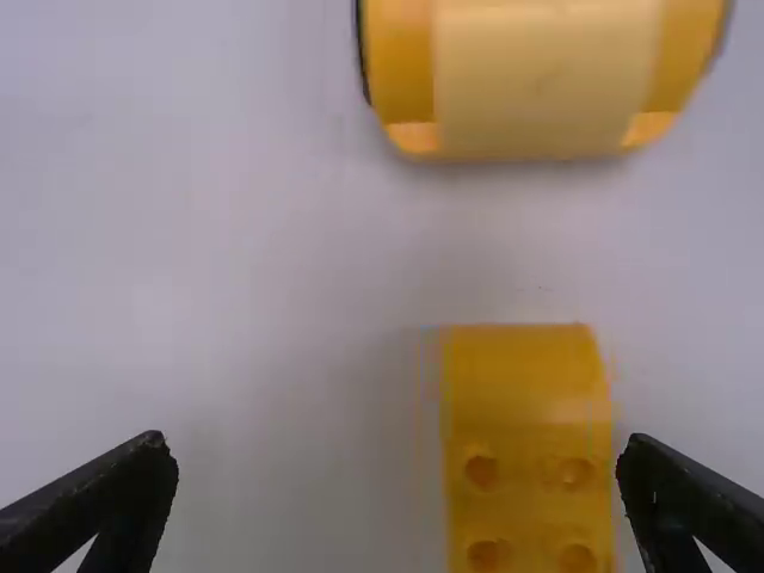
distance from fingertips to the yellow block at [527, 420] in cm? 3 cm, roughly.
